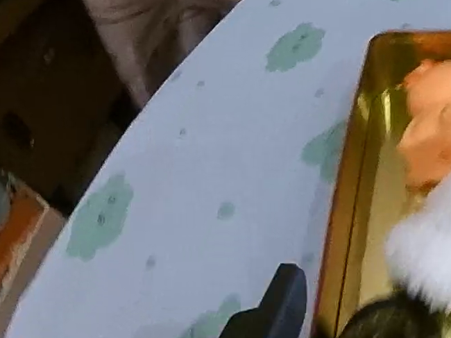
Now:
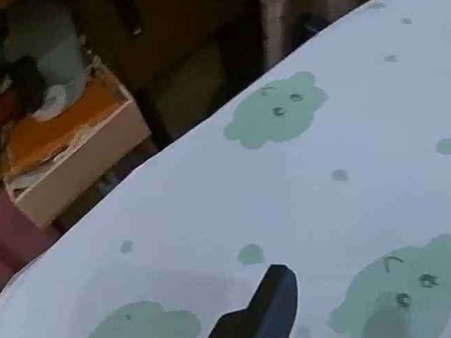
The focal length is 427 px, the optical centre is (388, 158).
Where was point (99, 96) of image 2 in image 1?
[23, 211]
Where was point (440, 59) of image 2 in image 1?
[228, 114]
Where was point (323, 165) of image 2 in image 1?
[137, 257]
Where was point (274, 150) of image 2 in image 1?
[102, 255]
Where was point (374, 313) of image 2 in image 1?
out of view
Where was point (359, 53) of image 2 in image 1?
[159, 135]
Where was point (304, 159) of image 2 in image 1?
[123, 257]
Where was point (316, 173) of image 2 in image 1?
[133, 266]
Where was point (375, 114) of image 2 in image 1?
[171, 195]
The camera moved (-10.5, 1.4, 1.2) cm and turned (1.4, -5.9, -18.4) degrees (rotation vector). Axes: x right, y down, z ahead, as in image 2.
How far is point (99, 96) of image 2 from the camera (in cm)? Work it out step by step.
In image 1: (23, 211)
Lens distortion: too large to triangulate
Estimated depth: about 64.3 cm
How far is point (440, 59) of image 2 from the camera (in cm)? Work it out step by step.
In image 1: (228, 114)
Lens distortion: too large to triangulate
Estimated depth: about 28.4 cm
